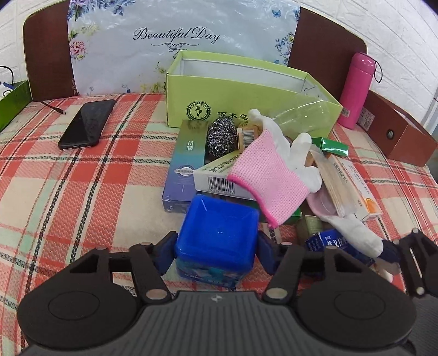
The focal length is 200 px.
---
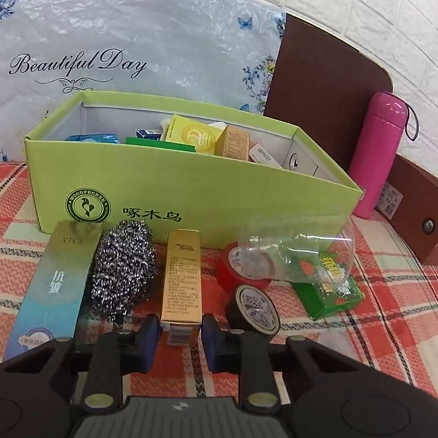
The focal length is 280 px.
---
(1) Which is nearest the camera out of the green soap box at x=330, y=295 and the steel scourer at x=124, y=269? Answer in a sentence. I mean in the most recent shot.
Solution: Checking the green soap box at x=330, y=295 against the steel scourer at x=124, y=269, the one with less depth is the steel scourer.
